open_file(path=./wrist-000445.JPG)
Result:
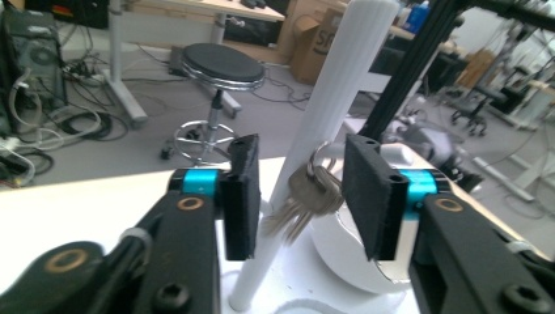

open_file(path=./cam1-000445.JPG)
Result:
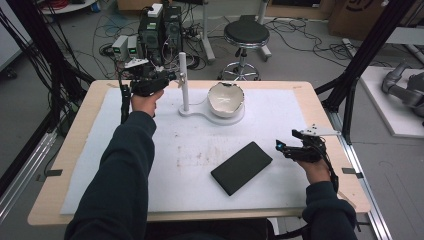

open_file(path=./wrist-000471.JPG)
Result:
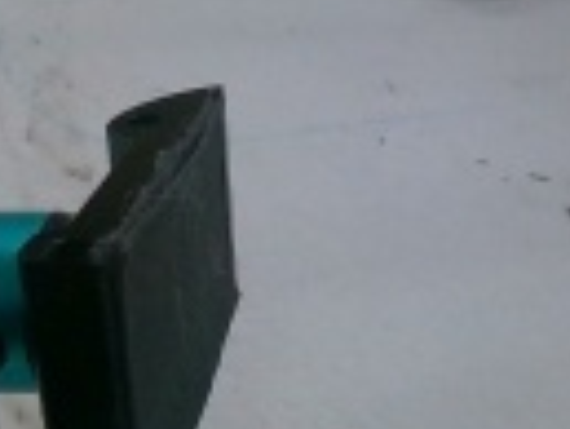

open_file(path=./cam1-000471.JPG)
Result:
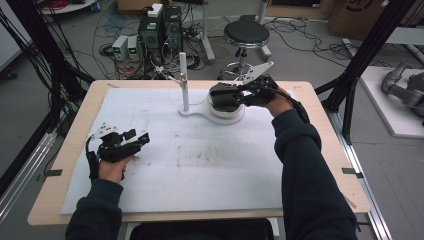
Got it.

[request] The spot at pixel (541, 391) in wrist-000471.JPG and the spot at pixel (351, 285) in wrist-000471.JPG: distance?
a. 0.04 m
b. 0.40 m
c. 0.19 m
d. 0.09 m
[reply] a
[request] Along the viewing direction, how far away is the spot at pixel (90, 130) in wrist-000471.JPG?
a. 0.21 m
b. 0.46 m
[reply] a
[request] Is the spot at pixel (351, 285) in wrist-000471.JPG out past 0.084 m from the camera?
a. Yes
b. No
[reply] a
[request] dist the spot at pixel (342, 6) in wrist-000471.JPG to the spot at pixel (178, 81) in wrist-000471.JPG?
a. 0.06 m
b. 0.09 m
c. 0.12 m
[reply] a
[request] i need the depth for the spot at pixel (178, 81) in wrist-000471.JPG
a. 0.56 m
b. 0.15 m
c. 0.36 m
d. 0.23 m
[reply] d
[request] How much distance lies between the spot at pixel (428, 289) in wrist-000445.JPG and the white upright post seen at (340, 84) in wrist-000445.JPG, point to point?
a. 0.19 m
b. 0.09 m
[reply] b
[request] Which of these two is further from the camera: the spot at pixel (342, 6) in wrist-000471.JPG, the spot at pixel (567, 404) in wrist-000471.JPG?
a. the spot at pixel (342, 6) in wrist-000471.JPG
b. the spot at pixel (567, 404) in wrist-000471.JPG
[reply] a
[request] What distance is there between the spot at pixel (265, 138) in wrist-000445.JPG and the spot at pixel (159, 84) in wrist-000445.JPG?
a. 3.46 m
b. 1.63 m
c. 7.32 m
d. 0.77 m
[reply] d
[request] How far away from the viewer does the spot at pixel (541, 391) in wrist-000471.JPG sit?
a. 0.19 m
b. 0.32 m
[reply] a
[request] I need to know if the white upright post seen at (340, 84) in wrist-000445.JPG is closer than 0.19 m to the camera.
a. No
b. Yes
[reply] b
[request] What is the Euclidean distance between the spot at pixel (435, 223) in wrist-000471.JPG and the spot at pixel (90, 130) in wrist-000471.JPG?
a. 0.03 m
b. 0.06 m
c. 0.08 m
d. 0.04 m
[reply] c
